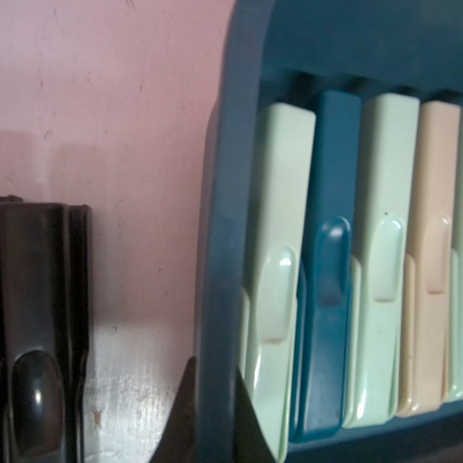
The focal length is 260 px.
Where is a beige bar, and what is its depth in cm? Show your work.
Position in the image: (426, 307)
Opposite edges: (420, 413), (437, 101)
Apparent size = sqrt((437 - 420)^2 + (413 - 101)^2) = 312 px
True size ≈ 13.9 cm
Distance from the camera = focal length * true size / apparent size = 260 * 13.9 / 312 = 11.6 cm
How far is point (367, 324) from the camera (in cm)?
11.8
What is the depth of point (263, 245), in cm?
10.1
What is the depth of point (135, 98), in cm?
12.4
